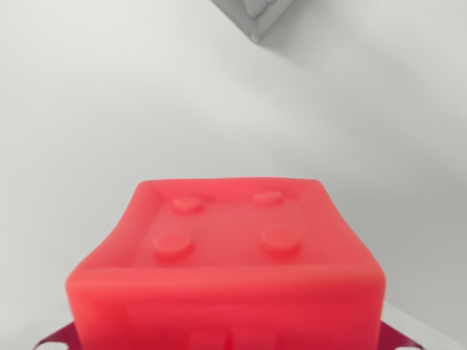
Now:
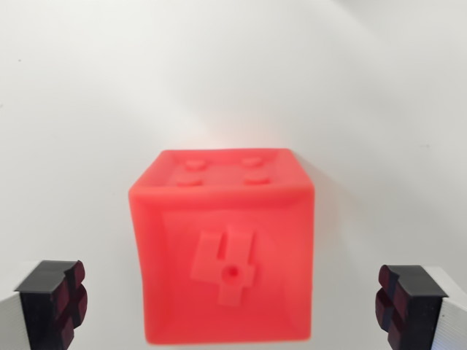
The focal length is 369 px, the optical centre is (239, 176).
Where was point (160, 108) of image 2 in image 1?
[182, 133]
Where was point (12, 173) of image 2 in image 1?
[98, 184]
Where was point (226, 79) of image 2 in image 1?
[219, 111]
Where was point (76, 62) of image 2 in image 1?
[130, 113]
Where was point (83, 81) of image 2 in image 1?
[135, 124]
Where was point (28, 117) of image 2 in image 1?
[105, 149]
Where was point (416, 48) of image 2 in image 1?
[330, 77]
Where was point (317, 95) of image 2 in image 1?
[275, 112]
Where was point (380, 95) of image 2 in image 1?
[314, 107]
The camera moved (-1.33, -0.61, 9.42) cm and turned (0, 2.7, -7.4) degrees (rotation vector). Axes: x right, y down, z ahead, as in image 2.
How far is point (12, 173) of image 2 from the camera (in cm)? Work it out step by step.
In image 1: (98, 184)
Lens distortion: small
With the camera's turn undone = (98, 184) rotated by (0, -2.7, 7.4) degrees = (78, 164)
Shift in x = 78 − 12 = 66 px
Pixels from centre = 78 − 239 = -161 px
Depth = (focal length × move right − pixels from centre × move ahead) ÷ shift = (369 × (-1.33) − (-161) × 9.42) ÷ 66 = (-490.77 − (-1516.62)) ÷ 66 = 1025.85 ÷ 66 = 15.5 cm
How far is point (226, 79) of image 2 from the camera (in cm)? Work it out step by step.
In image 1: (219, 111)
Lens distortion: small
With the camera's turn undone = (219, 111) rotated by (0, -2.7, 7.4) degrees = (210, 108)
Shift in y = 108 − 79 = 29 px
Pixels from centre = 108 − 176 = -68 px
Depth = (focal length × move down − pixels from centre × move ahead) ÷ shift = (369 × (-0.61) − (-68) × 9.42) ÷ 29 = (-225.09 − (-640.56)) ÷ 29 = 415.47 ÷ 29 = 14.3 cm
